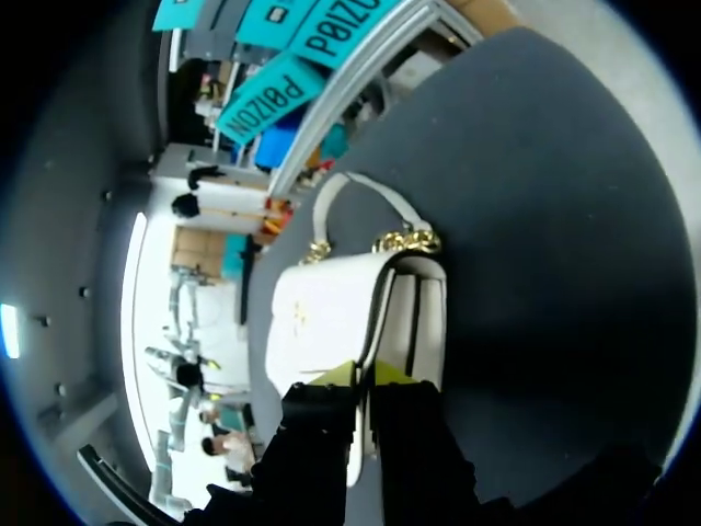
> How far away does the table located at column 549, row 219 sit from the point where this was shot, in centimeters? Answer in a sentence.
It's 8.1cm away.
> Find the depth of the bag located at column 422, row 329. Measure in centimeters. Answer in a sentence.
It's roughly 12.7cm from the lens.
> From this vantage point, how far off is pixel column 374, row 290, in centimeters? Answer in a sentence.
That's 11.5cm.
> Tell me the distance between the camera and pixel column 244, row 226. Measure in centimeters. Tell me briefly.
Estimated at 333.5cm.
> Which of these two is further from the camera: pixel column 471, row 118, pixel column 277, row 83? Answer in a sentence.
Pixel column 277, row 83, it's more distant.
